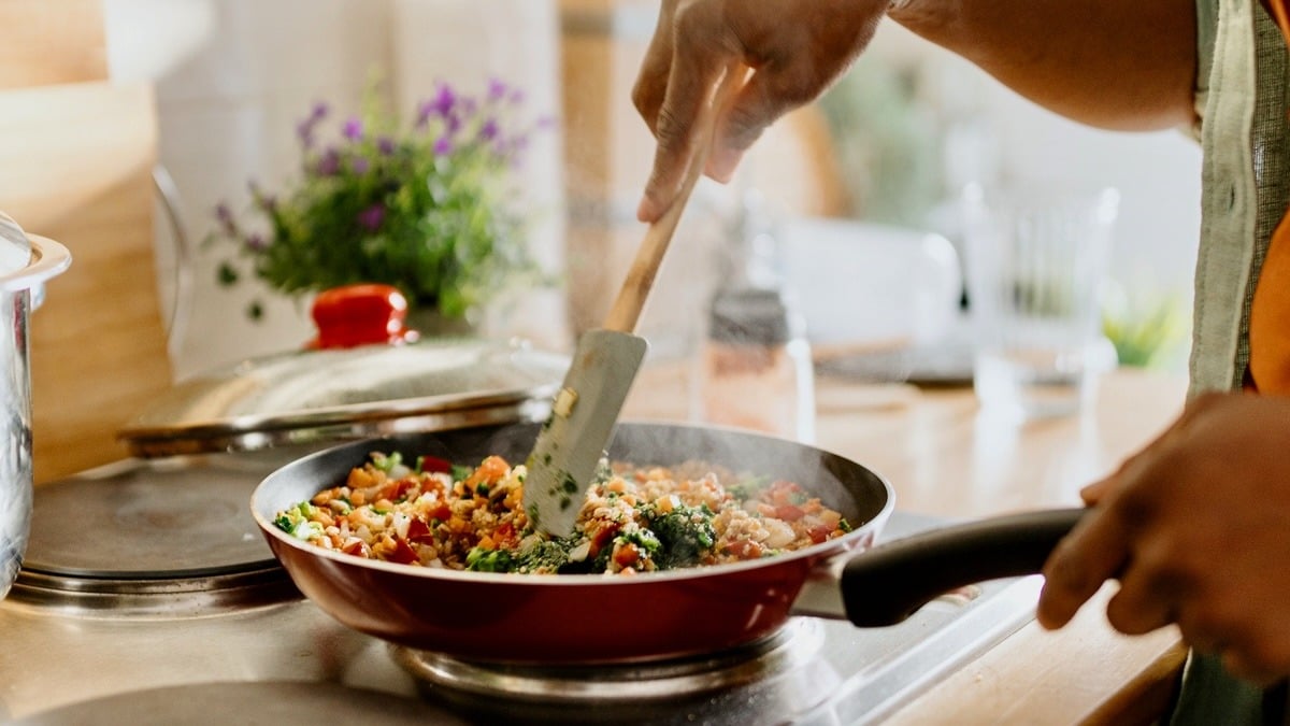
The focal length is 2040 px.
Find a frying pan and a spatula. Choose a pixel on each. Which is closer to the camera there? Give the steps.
Frying pan: pixel (639, 597), depth: about 82.8 cm
Spatula: pixel (605, 365), depth: about 92.0 cm
Comparison: 82.8 < 92.0
Closer: frying pan
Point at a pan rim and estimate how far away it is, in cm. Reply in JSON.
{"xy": [591, 580], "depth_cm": 82.3}
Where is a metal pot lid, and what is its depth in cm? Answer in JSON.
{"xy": [349, 397], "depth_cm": 108.6}
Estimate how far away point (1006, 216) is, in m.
1.46
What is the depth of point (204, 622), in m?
0.95
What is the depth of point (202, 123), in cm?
159.6
